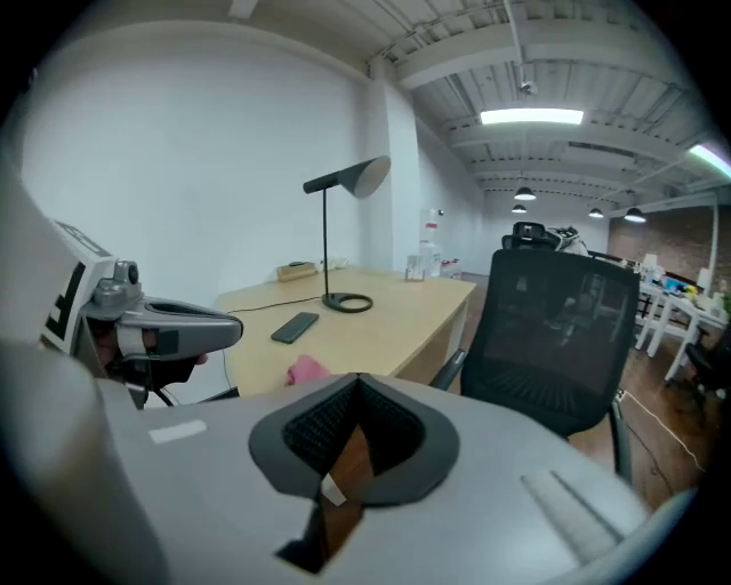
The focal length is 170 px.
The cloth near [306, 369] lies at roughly 0.291 m from the camera.
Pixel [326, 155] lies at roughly 1.161 m from the camera.
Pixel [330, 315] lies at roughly 0.570 m from the camera.
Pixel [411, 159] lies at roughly 1.496 m from the camera.
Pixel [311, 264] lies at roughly 1.168 m from the camera.
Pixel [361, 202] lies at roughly 1.513 m from the camera.
